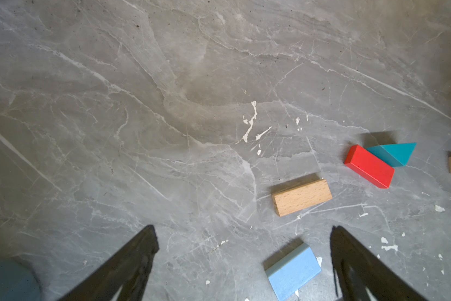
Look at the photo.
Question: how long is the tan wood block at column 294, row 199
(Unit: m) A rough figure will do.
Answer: Somewhere around 0.08 m.

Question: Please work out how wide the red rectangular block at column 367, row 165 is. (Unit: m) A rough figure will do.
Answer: Looks like 0.03 m.

